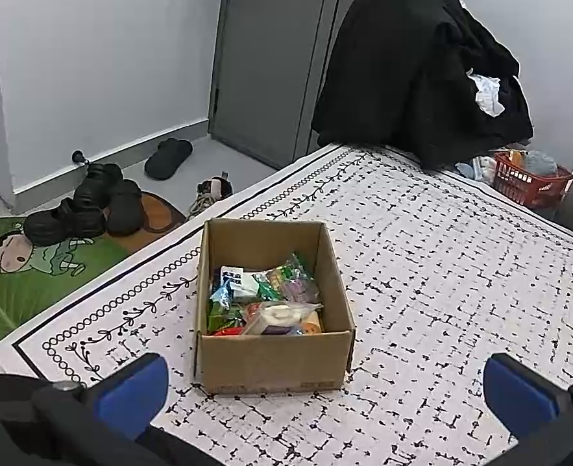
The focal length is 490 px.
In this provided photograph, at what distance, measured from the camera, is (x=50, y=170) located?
1.451 m

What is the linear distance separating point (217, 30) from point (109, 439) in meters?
1.894

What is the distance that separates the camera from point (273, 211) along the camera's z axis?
0.769 metres

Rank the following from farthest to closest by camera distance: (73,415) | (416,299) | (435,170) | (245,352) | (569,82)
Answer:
(569,82) > (435,170) > (416,299) > (245,352) > (73,415)

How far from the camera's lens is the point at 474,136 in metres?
1.003

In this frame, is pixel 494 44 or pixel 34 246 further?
pixel 34 246

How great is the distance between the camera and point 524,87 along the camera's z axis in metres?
1.187

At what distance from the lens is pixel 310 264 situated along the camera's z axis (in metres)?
0.635

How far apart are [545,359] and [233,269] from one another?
0.425 meters

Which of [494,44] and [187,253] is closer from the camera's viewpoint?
[187,253]

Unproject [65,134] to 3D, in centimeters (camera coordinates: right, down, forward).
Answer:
(-72.6, -32.0, 143.9)

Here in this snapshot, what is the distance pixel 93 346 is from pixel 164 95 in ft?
4.527

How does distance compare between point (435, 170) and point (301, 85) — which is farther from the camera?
point (301, 85)

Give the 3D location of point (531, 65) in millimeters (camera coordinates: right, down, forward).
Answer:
(664, -469, 1150)

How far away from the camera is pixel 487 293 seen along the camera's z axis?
66.2 cm

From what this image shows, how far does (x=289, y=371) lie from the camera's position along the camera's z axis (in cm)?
47.3

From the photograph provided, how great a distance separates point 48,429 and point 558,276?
31.65 inches

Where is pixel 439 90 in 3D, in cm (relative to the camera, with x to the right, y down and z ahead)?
(30.7, -29.2, 91.8)

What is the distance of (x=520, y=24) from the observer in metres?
1.126

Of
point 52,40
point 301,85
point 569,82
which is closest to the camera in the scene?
point 569,82

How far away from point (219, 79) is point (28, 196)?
891mm

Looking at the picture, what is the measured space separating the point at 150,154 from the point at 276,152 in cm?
48.2

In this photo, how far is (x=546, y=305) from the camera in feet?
2.114
